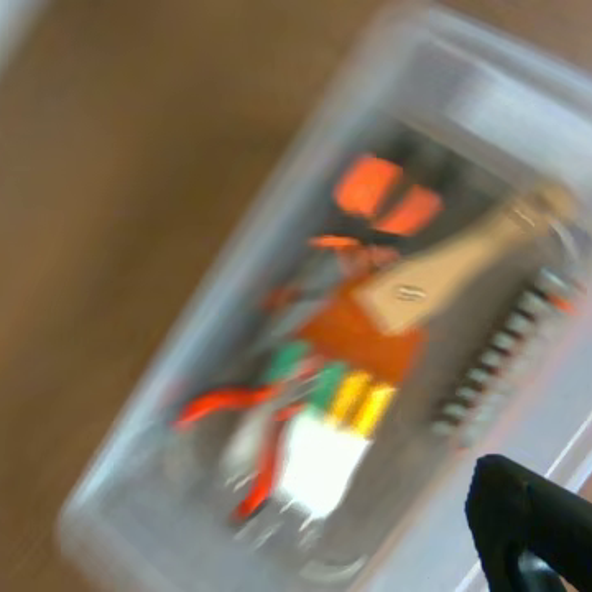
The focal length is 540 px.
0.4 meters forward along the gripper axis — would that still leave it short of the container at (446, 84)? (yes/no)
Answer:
No.
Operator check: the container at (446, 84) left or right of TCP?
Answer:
Right.
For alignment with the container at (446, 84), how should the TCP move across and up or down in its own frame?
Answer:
Right: 0.125 meters, then up: 0.049 meters.
